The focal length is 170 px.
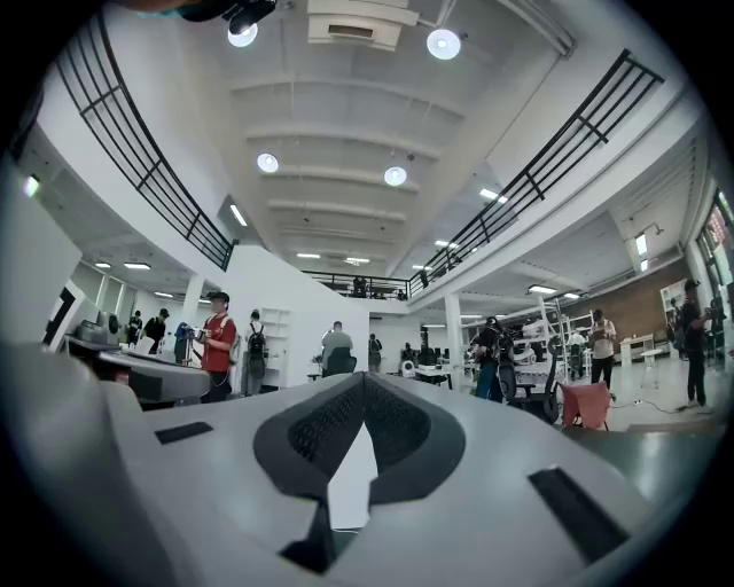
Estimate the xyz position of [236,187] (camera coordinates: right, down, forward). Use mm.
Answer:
(-3736, -2953, 3829)

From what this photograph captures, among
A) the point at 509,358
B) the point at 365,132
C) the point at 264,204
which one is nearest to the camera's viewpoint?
the point at 509,358

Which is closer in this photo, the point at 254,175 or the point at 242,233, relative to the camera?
the point at 254,175

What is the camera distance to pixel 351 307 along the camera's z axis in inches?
169.08

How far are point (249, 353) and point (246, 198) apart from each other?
465.1cm

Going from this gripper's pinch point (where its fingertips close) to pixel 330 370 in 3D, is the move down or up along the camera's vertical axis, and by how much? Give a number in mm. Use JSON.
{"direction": "down", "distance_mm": 1196}

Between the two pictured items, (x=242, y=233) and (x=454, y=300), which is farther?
(x=242, y=233)

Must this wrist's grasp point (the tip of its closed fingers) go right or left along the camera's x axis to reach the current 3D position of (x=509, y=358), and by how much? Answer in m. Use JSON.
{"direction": "right", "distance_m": 1.844}

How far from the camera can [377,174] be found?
492.2 cm

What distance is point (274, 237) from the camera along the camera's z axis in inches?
266.36

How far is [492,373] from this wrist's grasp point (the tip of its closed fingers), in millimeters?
2577

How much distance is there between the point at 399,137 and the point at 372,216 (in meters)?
3.001

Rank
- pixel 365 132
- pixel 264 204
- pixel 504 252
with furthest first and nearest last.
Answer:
1. pixel 264 204
2. pixel 365 132
3. pixel 504 252

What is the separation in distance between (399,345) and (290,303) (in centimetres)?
421.2

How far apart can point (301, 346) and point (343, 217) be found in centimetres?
506.4

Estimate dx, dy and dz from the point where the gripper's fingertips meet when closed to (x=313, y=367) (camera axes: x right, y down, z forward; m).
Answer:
(-1.124, 1.571, 3.279)

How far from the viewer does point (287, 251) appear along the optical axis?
27.186ft

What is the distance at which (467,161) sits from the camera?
10.676ft

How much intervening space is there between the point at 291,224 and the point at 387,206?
3.969m

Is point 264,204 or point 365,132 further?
point 264,204

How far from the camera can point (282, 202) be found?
569.6 centimetres

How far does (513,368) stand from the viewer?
1.702 meters

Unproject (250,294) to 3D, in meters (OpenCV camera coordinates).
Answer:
(-2.840, 0.088, 3.753)

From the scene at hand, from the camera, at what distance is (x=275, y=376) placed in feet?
10.869

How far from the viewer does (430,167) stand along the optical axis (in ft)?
15.090

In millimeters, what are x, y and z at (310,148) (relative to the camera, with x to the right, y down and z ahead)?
(-1632, -4063, 4001)

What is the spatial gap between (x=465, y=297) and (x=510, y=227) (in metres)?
2.528
